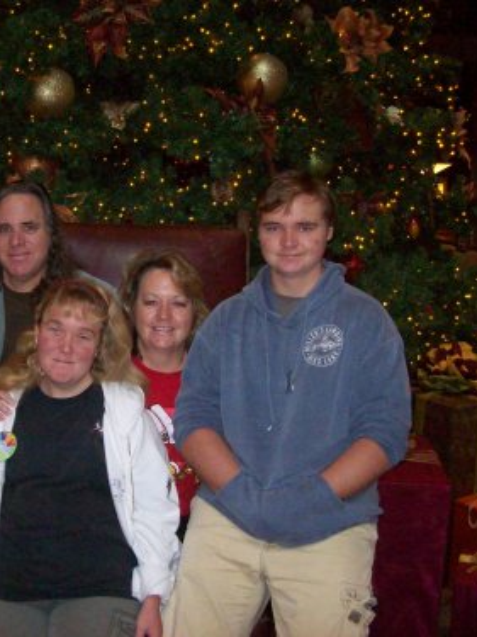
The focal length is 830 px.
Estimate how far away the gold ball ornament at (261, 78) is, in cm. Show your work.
Endpoints: (264, 52), (264, 104)
Physical size ≈ 22.9 cm
Size in the image = 104 - 52 = 52 px
Depth = focal length · physical size / size in the image = 830 · 22.9 / 52 = 365.5 cm
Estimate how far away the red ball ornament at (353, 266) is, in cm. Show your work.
Endpoints: (354, 253), (354, 283)
Physical size ≈ 13.8 cm
Size in the image = 283 - 253 = 30 px
Depth = focal length · physical size / size in the image = 830 · 13.8 / 30 = 381.8 cm
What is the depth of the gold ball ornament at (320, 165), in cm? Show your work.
Endpoints: (309, 159), (330, 171)
Physical size ≈ 11.6 cm
Size in the image = √((330 - 309)² + (171 - 159)²) = 24 px
Depth = focal length · physical size / size in the image = 830 · 11.6 / 24 = 401.2 cm
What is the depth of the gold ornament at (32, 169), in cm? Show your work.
Endpoints: (9, 165), (57, 173)
Physical size ≈ 22.6 cm
Size in the image = √((57 - 9)² + (173 - 165)²) = 49 px
Depth = focal length · physical size / size in the image = 830 · 22.6 / 49 = 382.8 cm
